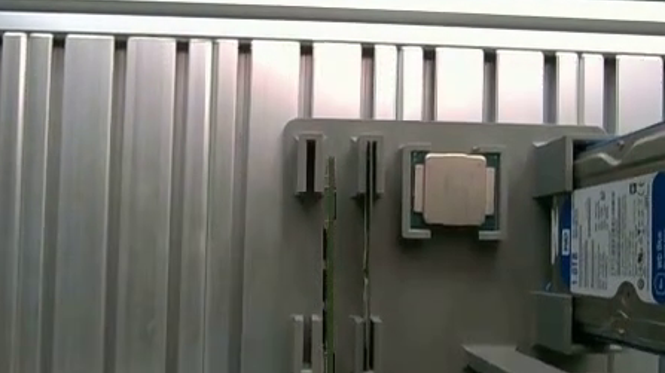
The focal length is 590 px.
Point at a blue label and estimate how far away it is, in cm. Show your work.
Position in the image: (662, 183)
Opposite edges: (662, 173), (662, 303)
Apparent size = 303 - 173 = 130 px
True size ≈ 5.8 cm
Depth = focal length × true size / apparent size = 590 × 5.8 / 130 = 26.3 cm
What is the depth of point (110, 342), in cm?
37.2
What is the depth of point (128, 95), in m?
0.374
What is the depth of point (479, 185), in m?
0.356
